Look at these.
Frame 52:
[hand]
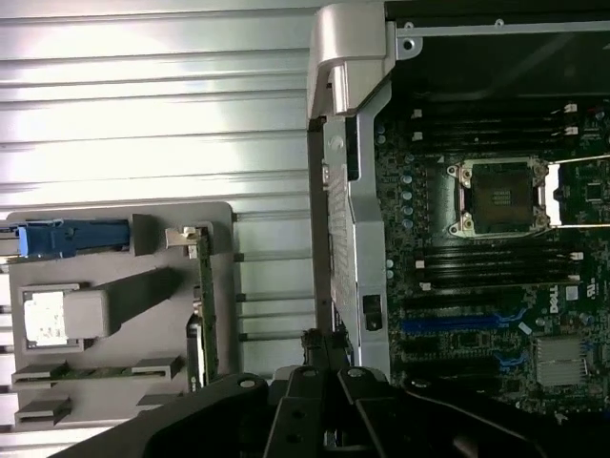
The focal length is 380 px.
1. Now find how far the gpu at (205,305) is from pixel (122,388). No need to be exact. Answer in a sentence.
The distance separating pixel (122,388) and the gpu at (205,305) is roughly 15 centimetres.
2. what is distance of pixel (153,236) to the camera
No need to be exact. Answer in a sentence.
Measured from the camera, pixel (153,236) is 36 centimetres away.
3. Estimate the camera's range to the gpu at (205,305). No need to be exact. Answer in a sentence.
The distance from the camera to the gpu at (205,305) comes out to 30 centimetres.
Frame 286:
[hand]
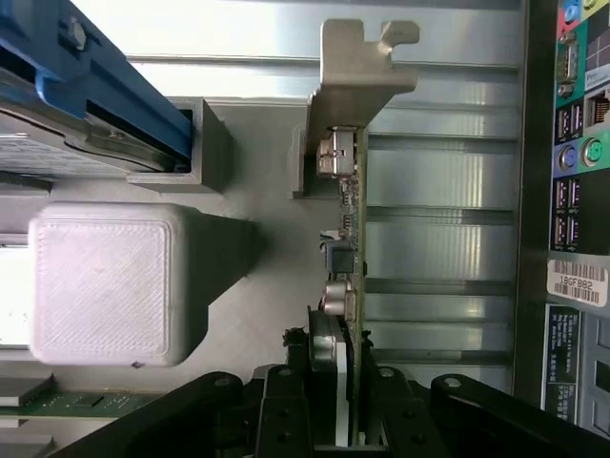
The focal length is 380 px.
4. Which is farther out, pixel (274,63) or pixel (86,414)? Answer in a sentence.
Depth comparison of pixel (274,63) and pixel (86,414): the farther is pixel (274,63).
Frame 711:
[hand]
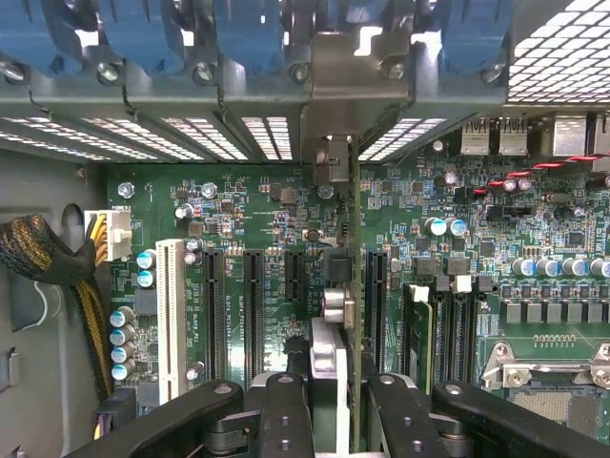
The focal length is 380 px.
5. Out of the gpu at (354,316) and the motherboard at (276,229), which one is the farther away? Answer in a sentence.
Measured from the camera, the farther of the gpu at (354,316) and the motherboard at (276,229) is the motherboard.
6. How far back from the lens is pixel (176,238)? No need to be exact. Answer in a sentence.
Looking through the camera, pixel (176,238) is about 19 centimetres away.
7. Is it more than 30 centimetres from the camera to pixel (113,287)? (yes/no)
no
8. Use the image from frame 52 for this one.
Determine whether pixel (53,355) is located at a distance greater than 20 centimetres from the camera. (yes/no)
yes
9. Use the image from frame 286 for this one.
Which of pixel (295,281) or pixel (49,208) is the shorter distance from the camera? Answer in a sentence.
Measured from the camera, the closer of pixel (295,281) and pixel (49,208) is pixel (49,208).
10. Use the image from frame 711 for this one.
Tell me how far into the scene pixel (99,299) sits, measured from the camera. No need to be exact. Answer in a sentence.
Pixel (99,299) has a depth from the camera of 18 centimetres.
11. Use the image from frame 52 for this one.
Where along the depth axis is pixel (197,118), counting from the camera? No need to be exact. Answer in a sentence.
The distance between the lens and pixel (197,118) is 37 centimetres.
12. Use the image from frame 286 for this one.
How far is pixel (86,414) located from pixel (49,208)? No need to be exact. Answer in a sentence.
The Euclidean distance from pixel (86,414) to pixel (49,208) measures 16 centimetres.
